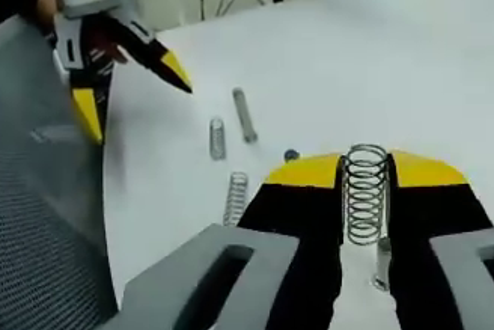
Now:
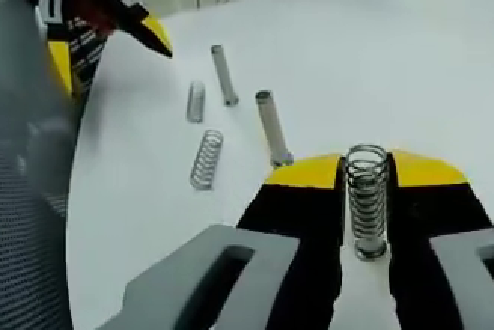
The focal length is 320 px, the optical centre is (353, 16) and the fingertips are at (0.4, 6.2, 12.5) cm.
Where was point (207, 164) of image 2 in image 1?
[236, 204]
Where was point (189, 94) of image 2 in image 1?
[209, 130]
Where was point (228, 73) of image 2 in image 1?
[247, 112]
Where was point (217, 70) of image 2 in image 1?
[238, 110]
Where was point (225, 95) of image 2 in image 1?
[244, 131]
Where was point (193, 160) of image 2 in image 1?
[224, 204]
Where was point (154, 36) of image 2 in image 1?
[174, 74]
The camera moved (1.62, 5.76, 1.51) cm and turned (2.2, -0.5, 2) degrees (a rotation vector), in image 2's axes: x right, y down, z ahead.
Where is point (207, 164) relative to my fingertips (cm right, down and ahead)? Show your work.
In image 1: (236, 204)
Lens distortion: too large to triangulate
Depth by eye ≈ 19.9 cm
Right of the camera ≈ -10.7 cm
Down from the camera ≈ 10.8 cm
From the fingertips = (right, down, depth) - fingertips = (-10.7, 10.8, 19.9) - (0.4, 6.2, 12.5) = (-11.1, 4.6, 7.4) cm
Between the fingers? no
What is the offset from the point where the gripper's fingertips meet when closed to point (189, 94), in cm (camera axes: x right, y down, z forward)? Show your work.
In image 1: (209, 130)
Lens distortion: too large to triangulate
Depth by eye ≈ 29.1 cm
Right of the camera ≈ -16.9 cm
Down from the camera ≈ 7.9 cm
From the fingertips = (right, down, depth) - fingertips = (-16.9, 7.9, 29.1) - (0.4, 6.2, 12.5) = (-17.3, 1.7, 16.6) cm
Between the fingers? no
